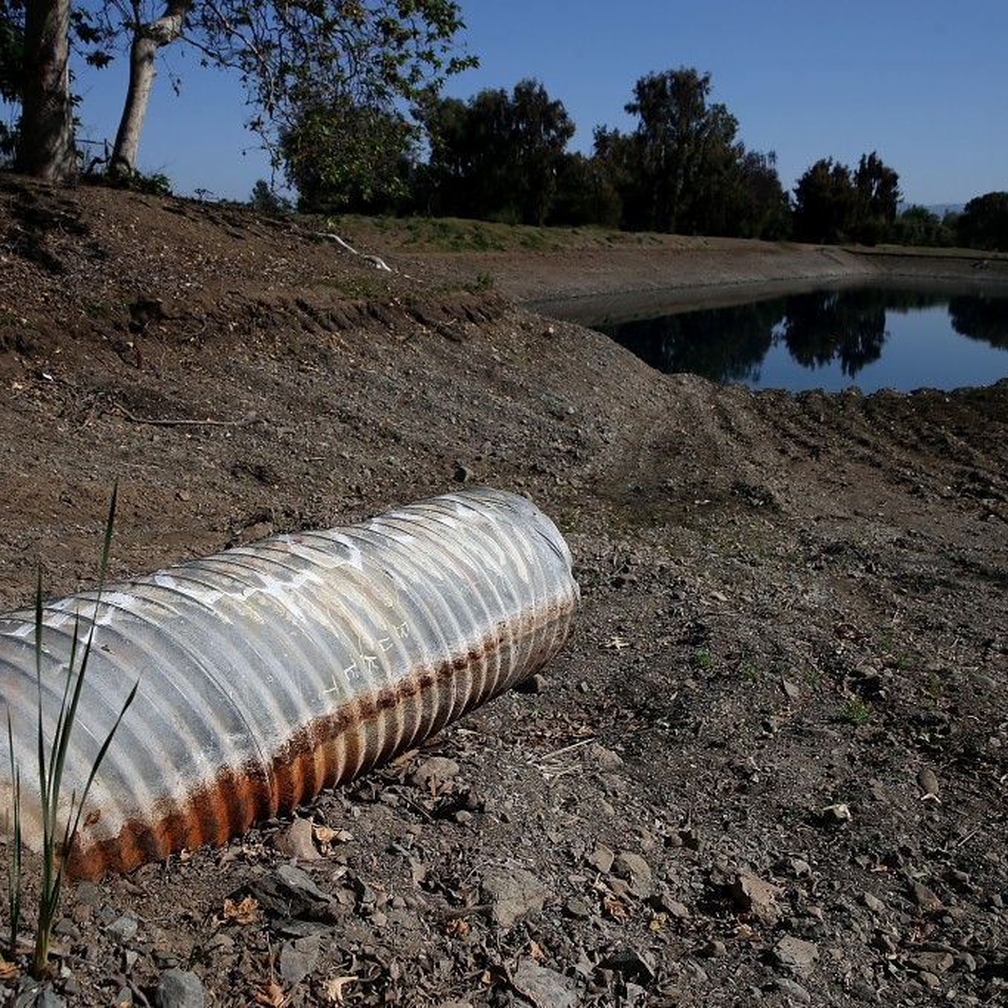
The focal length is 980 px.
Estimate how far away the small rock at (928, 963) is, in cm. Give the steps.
Opposite edges: (907, 962), (953, 963)
Physical size ≈ 16.8 cm
Apparent size = √((953 - 907)² + (963 - 962)²) = 46 px
Distance from the camera = focal length · physical size / apparent size = 980 · 16.8 / 46 = 357.9 cm
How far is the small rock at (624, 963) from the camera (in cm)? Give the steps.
Opposite edges: (608, 955), (655, 978)
Physical size ≈ 17.8 cm
Apparent size = √((655 - 608)² + (978 - 955)²) = 52 px
Distance from the camera = focal length · physical size / apparent size = 980 · 17.8 / 52 = 335.5 cm
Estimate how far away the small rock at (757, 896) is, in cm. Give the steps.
Opposite edges: (729, 883), (779, 914)
Physical size ≈ 23.6 cm
Apparent size = √((779 - 729)² + (914 - 883)²) = 59 px
Distance from the camera = focal length · physical size / apparent size = 980 · 23.6 / 59 = 392.0 cm
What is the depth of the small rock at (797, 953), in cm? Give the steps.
Opposite edges: (771, 947), (814, 963)
Physical size ≈ 16.6 cm
Apparent size = √((814 - 771)² + (963 - 947)²) = 46 px
Distance from the camera = focal length · physical size / apparent size = 980 · 16.6 / 46 = 353.7 cm
